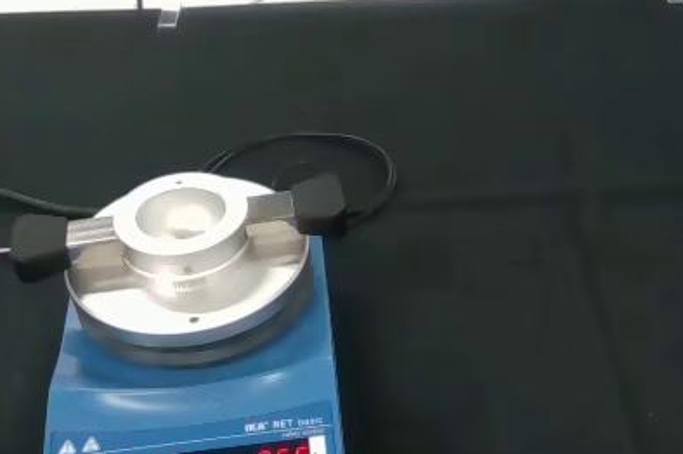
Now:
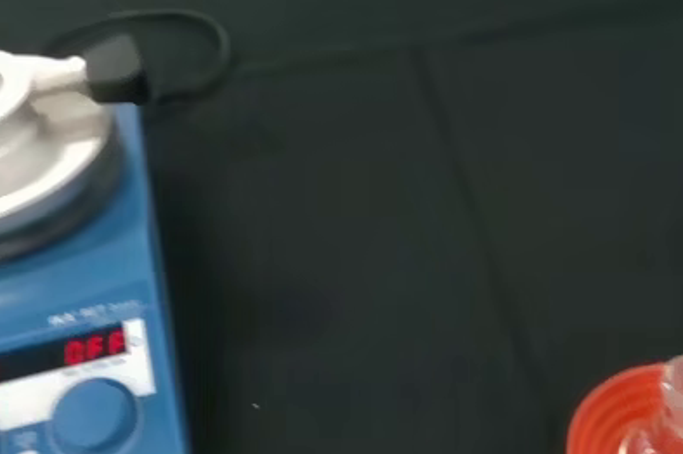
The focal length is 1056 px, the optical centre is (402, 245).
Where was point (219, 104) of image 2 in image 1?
[383, 230]
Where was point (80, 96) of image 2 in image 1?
[288, 225]
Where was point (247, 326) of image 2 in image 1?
[405, 449]
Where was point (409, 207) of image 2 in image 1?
[558, 352]
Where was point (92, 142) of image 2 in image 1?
[292, 268]
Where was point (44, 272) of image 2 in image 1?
[240, 381]
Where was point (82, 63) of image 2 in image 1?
[291, 196]
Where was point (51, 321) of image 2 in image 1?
[246, 428]
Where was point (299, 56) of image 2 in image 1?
[457, 192]
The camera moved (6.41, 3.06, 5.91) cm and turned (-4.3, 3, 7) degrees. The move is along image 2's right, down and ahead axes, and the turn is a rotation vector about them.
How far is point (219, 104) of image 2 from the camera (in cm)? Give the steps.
Match in image 1: (383, 230)
Lens distortion: small
Corrected for the turn = (383, 230) rotated by (4.3, -3, -7) degrees = (321, 156)
Disparity in x = 321 − 219 = 102 px
Pixels from centre = 321 − 402 = -81 px
Depth = (focal length × move right − pixels from centre × move ahead) / disparity = (1056 × 6.41 − (-81) × 5.91) / 102 = (6768.96 − (-478.71)) / 102 = 7247.67 / 102 = 71.1 cm
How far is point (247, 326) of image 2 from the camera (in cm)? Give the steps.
Match in image 1: (405, 449)
Lens distortion: small
Corrected for the turn = (405, 449) rotated by (4.3, -3, -7) degrees = (370, 370)
Disparity in x = 370 − 247 = 123 px
Pixels from centre = 370 − 402 = -32 px
Depth = (focal length × move right − pixels from centre × move ahead) / disparity = (1056 × 6.41 − (-32) × 5.91) / 123 = (6768.96 − (-189.12)) / 123 = 6958.08 / 123 = 56.6 cm
